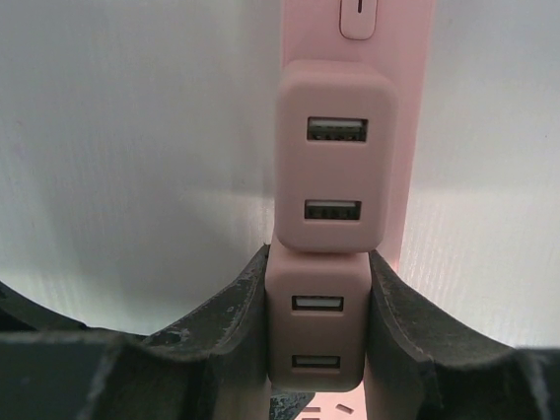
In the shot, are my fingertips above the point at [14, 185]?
No.
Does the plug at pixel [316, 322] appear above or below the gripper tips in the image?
In the image, the plug at pixel [316, 322] is below the gripper tips.
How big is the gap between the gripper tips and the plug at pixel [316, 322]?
I estimate 4.6cm.
